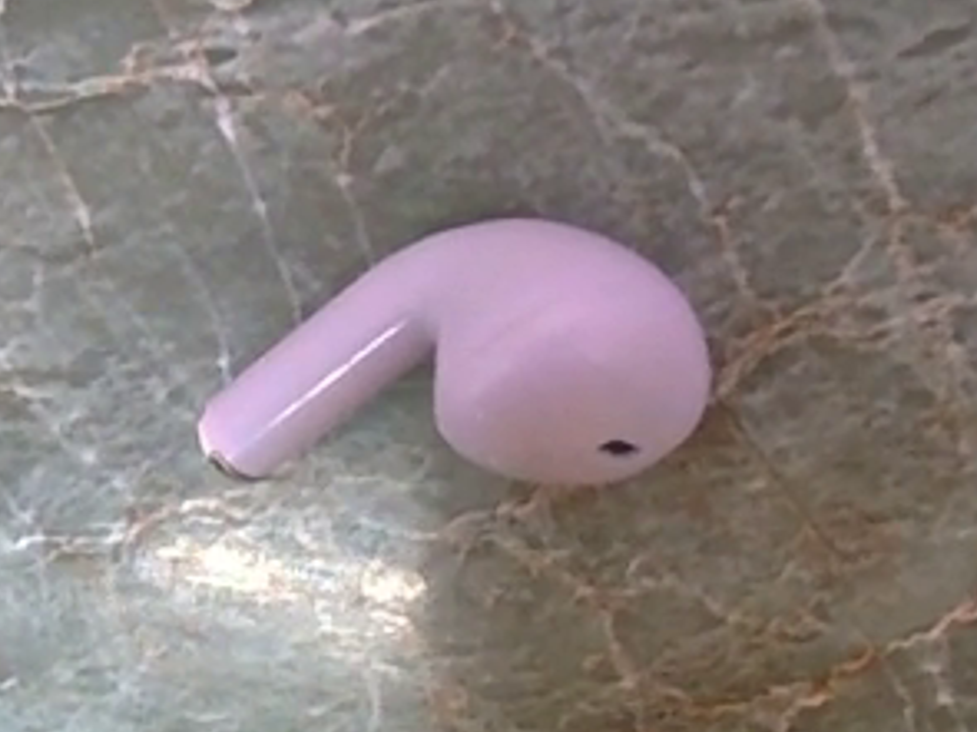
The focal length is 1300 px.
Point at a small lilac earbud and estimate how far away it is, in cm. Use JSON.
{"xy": [561, 342], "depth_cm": 7.1}
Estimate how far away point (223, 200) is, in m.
0.082
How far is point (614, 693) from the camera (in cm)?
9.0
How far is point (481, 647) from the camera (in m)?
0.090
